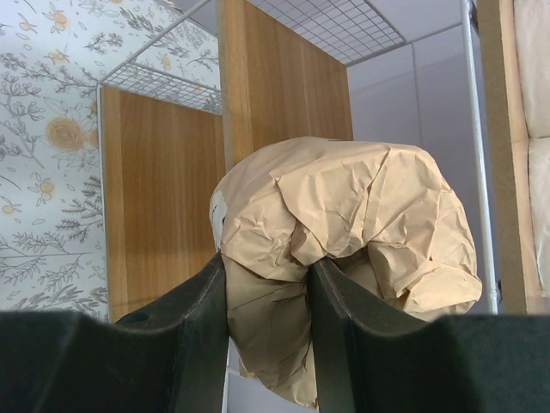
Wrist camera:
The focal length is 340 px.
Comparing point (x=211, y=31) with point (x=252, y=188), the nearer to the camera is point (x=252, y=188).
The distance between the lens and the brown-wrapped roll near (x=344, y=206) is 0.115 meters.
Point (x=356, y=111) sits 0.463 meters from the camera.
